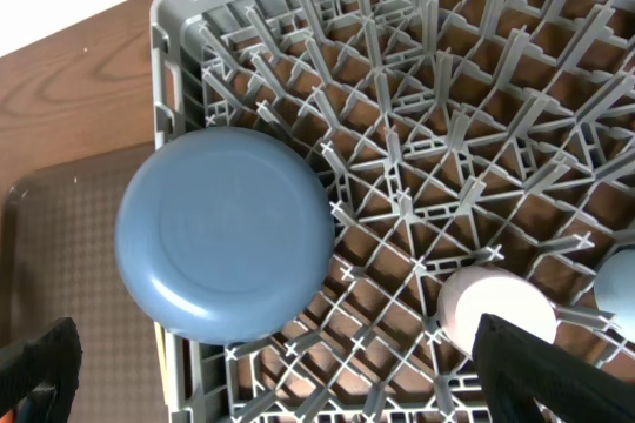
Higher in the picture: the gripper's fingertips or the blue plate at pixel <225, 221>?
the blue plate at pixel <225, 221>

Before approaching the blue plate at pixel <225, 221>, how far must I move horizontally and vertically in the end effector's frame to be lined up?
4.5cm left, 6.6cm down

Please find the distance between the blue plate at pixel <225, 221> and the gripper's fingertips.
~22.0cm

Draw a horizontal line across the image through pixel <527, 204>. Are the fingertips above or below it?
below

